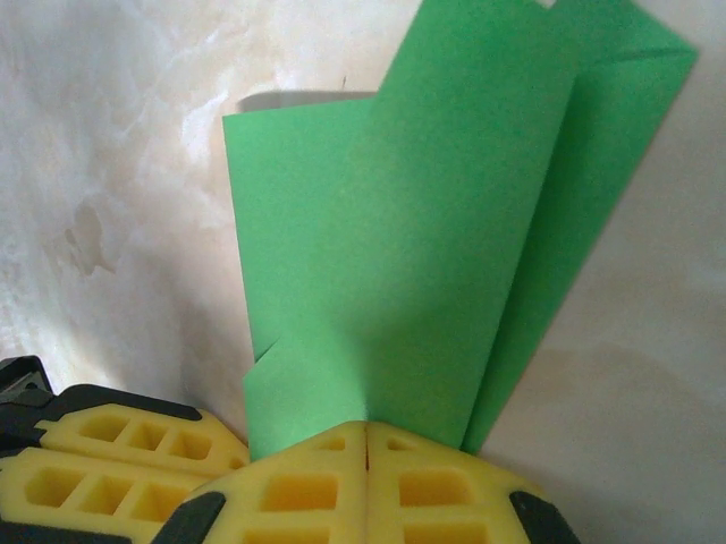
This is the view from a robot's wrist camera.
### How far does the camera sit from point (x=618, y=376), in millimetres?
60 mm

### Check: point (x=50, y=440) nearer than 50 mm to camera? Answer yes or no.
No

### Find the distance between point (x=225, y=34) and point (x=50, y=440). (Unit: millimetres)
105 mm

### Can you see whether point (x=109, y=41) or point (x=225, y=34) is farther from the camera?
Point (x=109, y=41)

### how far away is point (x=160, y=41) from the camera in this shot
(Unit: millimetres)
109 mm

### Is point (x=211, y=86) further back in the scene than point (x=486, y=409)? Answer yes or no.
Yes

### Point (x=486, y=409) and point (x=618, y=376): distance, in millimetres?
22 mm

